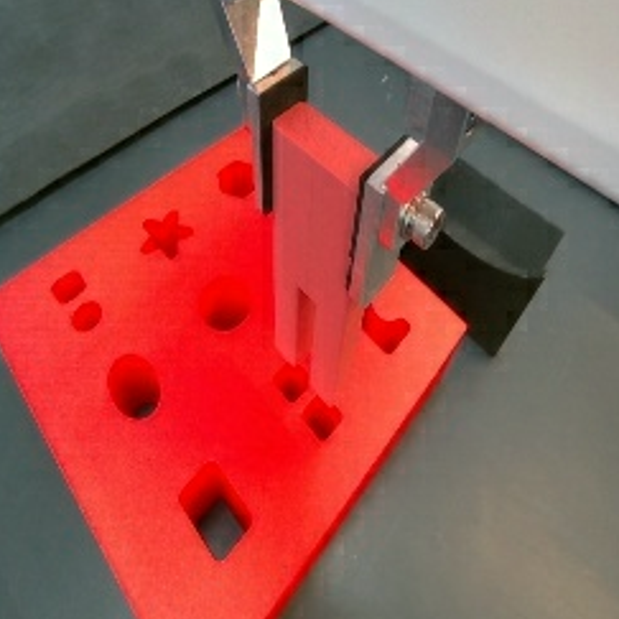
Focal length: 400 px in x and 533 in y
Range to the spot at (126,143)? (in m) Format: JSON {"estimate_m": 0.403}
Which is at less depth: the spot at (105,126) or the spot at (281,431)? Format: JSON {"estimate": "spot at (281,431)"}
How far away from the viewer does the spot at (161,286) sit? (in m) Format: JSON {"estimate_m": 0.263}
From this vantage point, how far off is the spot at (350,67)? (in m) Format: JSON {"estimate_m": 0.510}
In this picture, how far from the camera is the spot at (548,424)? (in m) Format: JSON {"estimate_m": 0.299}
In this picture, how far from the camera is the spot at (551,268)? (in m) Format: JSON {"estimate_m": 0.376}
